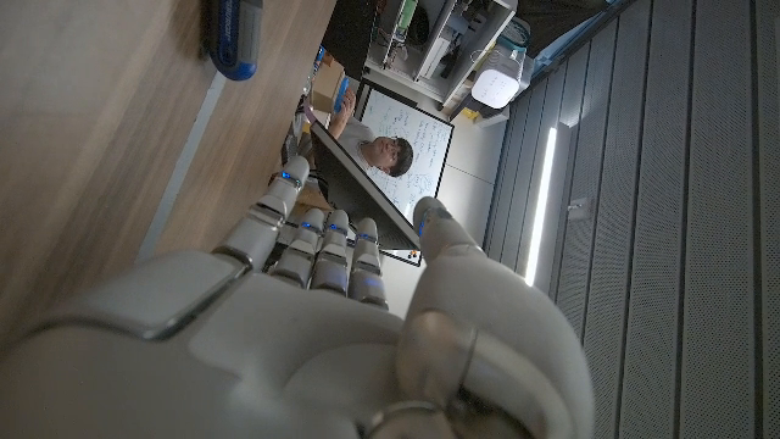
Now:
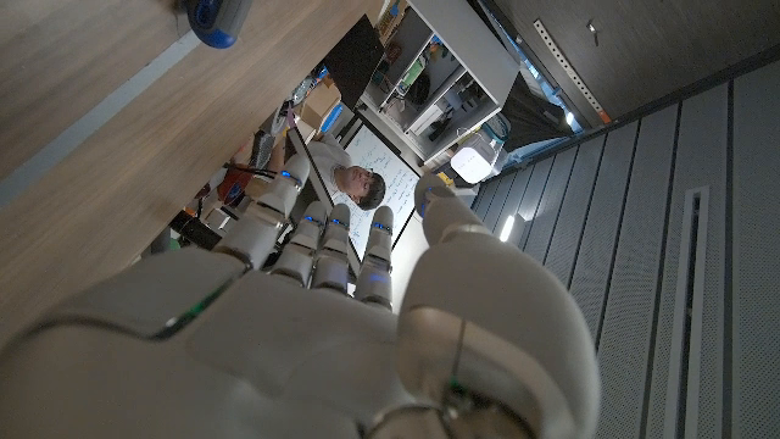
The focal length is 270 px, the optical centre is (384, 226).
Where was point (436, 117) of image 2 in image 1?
[444, 50]
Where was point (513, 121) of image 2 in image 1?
[532, 20]
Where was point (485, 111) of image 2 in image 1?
[497, 22]
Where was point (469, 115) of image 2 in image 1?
[480, 33]
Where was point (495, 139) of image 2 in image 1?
[515, 49]
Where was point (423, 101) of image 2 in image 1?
[426, 39]
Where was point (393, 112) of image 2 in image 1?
[397, 64]
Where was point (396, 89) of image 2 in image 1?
[394, 38]
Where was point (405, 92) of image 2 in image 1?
[404, 36]
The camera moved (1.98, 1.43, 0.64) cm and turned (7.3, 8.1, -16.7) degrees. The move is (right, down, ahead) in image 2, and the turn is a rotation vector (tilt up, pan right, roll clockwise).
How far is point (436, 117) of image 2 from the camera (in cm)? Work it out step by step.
Match in image 1: (444, 50)
Lens distortion: small, but non-square pixels can throw off triangulation
Estimated depth: about 227.5 cm
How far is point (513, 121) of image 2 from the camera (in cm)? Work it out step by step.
Match in image 1: (532, 20)
Lens distortion: small, but non-square pixels can throw off triangulation
Estimated depth: about 229.7 cm
